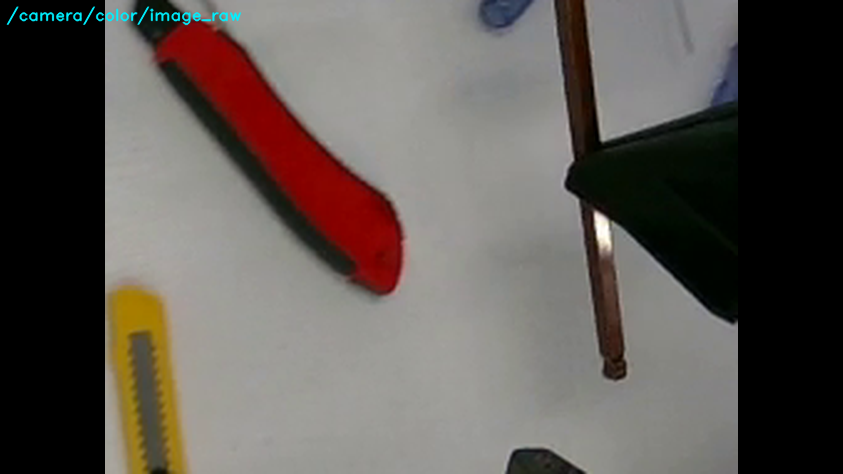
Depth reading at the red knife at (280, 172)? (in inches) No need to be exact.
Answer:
Maybe 16 inches.
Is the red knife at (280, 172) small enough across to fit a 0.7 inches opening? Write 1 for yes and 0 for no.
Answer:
0
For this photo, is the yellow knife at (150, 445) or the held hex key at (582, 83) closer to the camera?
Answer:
That would be the held hex key.
